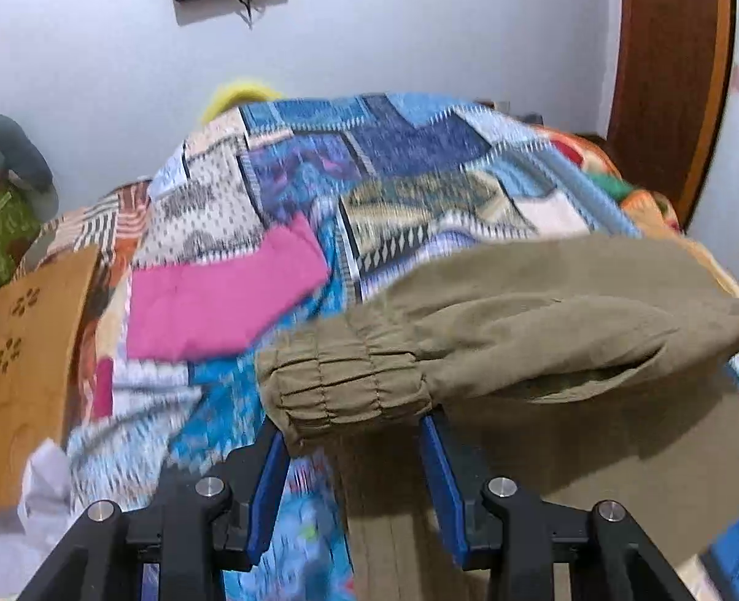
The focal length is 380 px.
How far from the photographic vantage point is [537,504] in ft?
0.22

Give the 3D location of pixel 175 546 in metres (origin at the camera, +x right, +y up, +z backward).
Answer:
(-0.035, -0.045, -0.051)

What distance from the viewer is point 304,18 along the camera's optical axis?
3.688 ft

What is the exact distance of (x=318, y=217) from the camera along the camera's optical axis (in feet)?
1.41

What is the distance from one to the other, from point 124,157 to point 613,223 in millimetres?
1570

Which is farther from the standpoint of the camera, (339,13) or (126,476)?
(339,13)

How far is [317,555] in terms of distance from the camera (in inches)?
6.75

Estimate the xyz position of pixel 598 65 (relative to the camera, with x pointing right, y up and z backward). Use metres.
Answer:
(1.410, 1.454, -1.657)

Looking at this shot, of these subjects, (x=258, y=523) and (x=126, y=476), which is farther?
(x=126, y=476)

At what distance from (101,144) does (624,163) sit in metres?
2.75

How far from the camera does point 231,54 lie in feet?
3.69

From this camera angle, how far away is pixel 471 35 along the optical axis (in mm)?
1377

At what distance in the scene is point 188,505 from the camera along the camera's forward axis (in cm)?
6.3

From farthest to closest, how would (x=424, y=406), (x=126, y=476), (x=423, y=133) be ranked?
(x=423, y=133)
(x=126, y=476)
(x=424, y=406)

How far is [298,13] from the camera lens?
1106 millimetres

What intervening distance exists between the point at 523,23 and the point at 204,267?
6.227 feet

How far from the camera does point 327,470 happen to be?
0.21 m

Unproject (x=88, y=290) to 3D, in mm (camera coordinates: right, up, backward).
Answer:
(-457, 23, -492)

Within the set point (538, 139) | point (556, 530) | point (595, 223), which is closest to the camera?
point (556, 530)

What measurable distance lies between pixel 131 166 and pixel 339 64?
925mm

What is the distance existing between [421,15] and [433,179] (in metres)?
1.33

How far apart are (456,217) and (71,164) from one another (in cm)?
153.1
